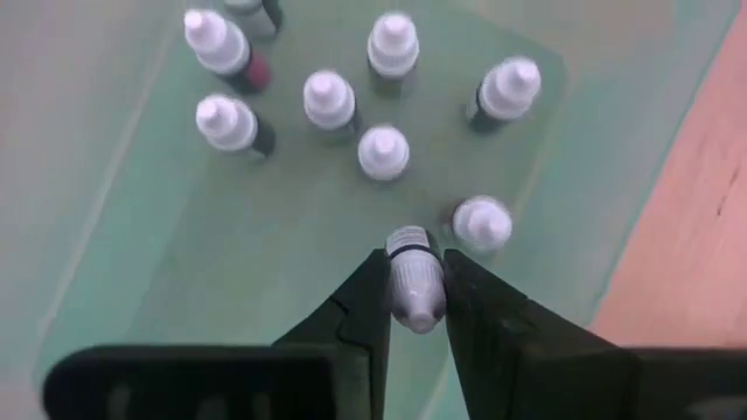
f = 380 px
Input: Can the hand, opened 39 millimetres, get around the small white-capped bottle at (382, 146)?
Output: Yes.
